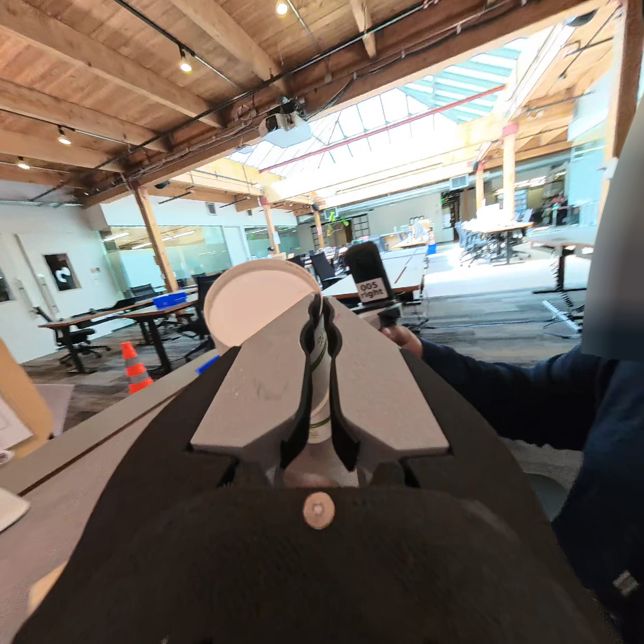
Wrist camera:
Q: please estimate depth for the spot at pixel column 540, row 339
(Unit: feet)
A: Looks like 7 feet.
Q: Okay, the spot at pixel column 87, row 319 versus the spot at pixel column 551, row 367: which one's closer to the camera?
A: Closer: the spot at pixel column 551, row 367
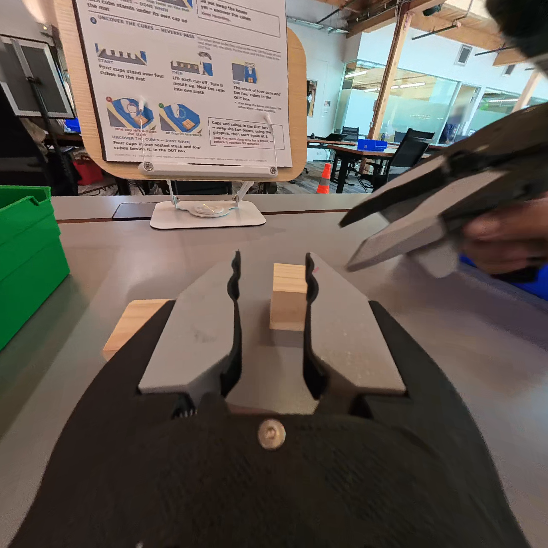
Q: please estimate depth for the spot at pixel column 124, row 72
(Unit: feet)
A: Looks like 1 foot.
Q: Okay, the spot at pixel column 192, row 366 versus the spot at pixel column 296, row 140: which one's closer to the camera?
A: Closer: the spot at pixel column 192, row 366
